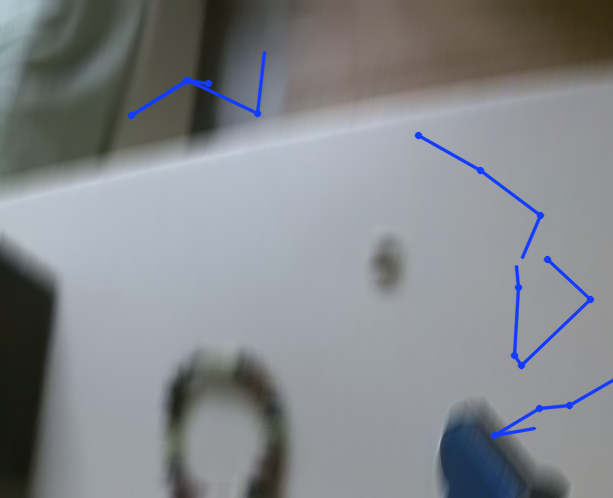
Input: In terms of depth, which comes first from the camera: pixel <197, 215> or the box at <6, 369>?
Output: The box at <6, 369>
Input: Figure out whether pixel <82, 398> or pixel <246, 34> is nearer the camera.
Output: Pixel <82, 398>
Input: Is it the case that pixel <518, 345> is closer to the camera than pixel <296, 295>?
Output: Yes
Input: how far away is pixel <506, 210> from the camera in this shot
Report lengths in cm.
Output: 23.4 cm
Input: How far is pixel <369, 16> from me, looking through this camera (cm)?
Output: 97.4 cm
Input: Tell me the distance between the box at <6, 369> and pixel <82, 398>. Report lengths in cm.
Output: 4.1 cm
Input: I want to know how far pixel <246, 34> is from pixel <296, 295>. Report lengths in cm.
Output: 92.0 cm
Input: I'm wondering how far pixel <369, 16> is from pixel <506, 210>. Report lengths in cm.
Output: 84.3 cm
